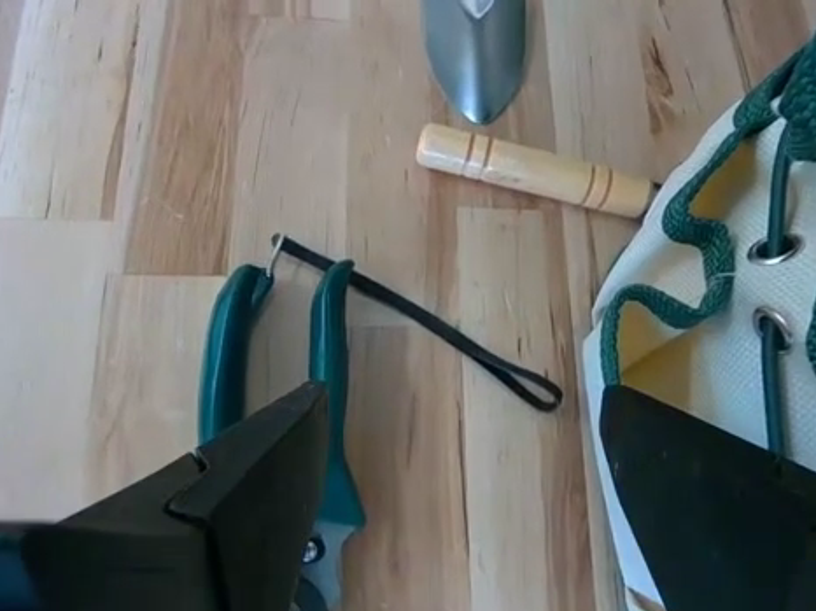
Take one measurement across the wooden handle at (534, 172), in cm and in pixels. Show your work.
True size ≈ 1.8 cm
Edges: (529, 194), (540, 150)
Size in the image = sqrt((540 - 529)^2 + (194 - 150)^2) = 45 px
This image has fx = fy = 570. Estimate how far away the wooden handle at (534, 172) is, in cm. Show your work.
Depth = focal length * true size / size in the image = 570 * 1.8 / 45 = 22.8 cm
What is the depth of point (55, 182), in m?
0.217
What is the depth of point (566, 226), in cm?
23.4
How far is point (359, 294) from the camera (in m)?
0.217
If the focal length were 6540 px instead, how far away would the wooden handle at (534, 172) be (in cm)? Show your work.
Depth = focal length * true size / size in the image = 6540 * 1.8 / 45 = 261.6 cm
